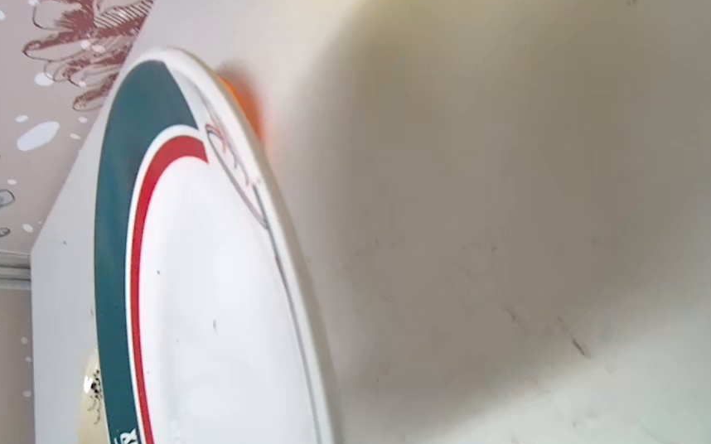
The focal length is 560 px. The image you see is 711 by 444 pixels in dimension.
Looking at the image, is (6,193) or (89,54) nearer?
(89,54)

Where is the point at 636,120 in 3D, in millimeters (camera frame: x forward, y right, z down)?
(206, 102, -34)

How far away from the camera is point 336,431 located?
82mm

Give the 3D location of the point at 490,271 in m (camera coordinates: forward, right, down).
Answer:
(0.242, 0.059, 0.020)

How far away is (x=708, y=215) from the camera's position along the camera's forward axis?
18.5 cm

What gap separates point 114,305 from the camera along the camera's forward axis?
21.4 centimetres

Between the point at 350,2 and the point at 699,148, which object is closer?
the point at 699,148

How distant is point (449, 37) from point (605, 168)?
0.343ft

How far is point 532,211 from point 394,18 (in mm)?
136

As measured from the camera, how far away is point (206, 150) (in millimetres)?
146

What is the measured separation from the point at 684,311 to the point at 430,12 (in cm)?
17.9

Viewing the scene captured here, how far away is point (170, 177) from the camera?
168mm

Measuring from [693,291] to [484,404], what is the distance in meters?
0.092

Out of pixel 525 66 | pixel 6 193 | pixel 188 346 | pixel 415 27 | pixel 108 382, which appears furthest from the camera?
pixel 6 193

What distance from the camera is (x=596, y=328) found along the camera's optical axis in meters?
0.206

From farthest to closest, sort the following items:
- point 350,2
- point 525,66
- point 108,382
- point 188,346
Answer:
1. point 350,2
2. point 525,66
3. point 108,382
4. point 188,346

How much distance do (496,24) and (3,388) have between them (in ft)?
2.755

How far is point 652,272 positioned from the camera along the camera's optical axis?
0.195 meters

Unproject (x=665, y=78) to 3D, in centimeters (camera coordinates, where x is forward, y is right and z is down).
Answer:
(20.1, 11.0, -4.7)

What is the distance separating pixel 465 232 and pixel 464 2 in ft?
0.343

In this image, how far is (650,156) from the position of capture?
0.201 meters

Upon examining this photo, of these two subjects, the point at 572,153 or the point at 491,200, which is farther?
the point at 491,200

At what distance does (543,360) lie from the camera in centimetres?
21.9
